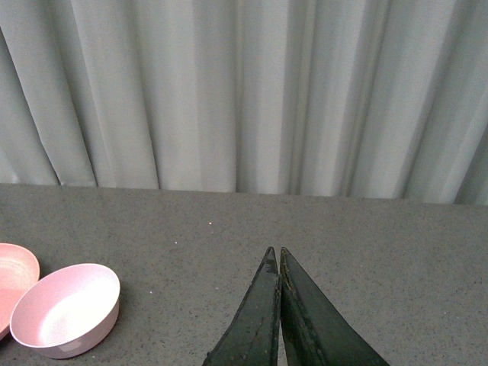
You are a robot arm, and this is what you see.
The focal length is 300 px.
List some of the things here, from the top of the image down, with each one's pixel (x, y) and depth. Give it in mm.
1. gray curtain: [379, 98], 612 mm
2. pink bowl: [19, 268], 471 mm
3. pink bowl: [71, 309], 410 mm

